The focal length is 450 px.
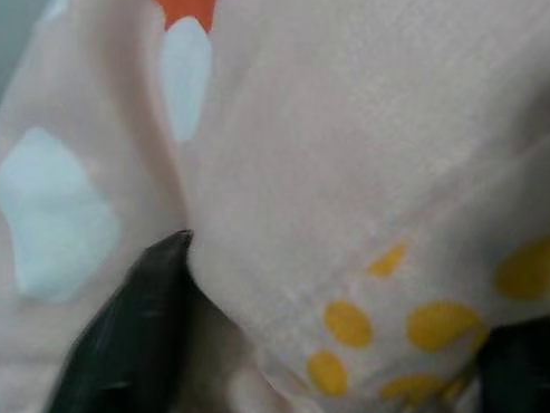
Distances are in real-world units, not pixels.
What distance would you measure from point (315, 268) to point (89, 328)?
0.044 metres

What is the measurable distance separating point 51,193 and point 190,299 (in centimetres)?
4.6

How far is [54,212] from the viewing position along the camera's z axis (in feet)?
0.351

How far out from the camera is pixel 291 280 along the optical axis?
6.8cm

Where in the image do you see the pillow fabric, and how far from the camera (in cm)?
[365,149], 5.9 cm

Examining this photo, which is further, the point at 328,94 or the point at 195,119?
the point at 195,119

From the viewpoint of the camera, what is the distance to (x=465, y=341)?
63 mm

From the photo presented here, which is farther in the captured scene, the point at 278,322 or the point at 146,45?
the point at 146,45

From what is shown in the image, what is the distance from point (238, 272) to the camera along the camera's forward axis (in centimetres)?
7.8

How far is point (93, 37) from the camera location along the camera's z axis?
106 millimetres

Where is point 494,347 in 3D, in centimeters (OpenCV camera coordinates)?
(3.4, 2.2, 7.1)

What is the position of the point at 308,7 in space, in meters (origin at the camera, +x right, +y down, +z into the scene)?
(0.005, -0.028, 0.062)

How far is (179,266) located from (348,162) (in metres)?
0.043

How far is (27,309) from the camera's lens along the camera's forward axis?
0.105m

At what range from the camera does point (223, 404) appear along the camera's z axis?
0.087 meters

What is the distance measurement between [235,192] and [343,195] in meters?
0.020

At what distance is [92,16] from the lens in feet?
0.350
